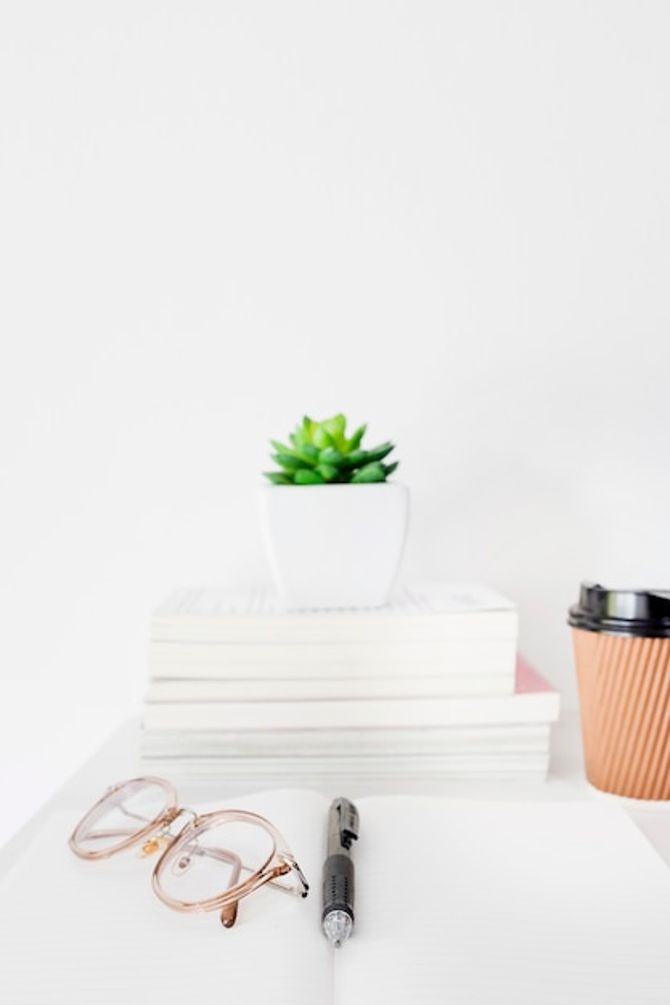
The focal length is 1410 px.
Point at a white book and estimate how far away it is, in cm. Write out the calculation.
Position in the image: (359, 708)
Opposite edges: (143, 718), (558, 702)
Apparent size = sqrt((558 - 143)^2 + (718 - 702)^2) = 415 px
Physical size ≈ 22.9 cm
Depth = focal length * physical size / apparent size = 1410 * 22.9 / 415 = 77.8 cm
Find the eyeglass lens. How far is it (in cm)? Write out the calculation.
Position in the image: (212, 859)
Opposite edges: (159, 885), (269, 834)
Apparent size = sqrt((269 - 159)^2 + (885 - 834)^2) = 121 px
Physical size ≈ 5.4 cm
Depth = focal length * physical size / apparent size = 1410 * 5.4 / 121 = 62.9 cm
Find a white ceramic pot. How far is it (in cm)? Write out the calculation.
Position in the image: (335, 541)
Opposite edges: (265, 545), (405, 538)
Apparent size = sqrt((405 - 265)^2 + (545 - 538)^2) = 140 px
Physical size ≈ 8.1 cm
Depth = focal length * physical size / apparent size = 1410 * 8.1 / 140 = 81.6 cm
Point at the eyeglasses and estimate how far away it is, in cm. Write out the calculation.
Position in the image: (190, 851)
Opposite edges: (85, 814), (307, 887)
Apparent size = sqrt((307 - 85)^2 + (887 - 814)^2) = 234 px
Physical size ≈ 10.6 cm
Depth = focal length * physical size / apparent size = 1410 * 10.6 / 234 = 63.9 cm
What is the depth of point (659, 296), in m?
0.96
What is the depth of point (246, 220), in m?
0.96
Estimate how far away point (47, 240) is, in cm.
95.7
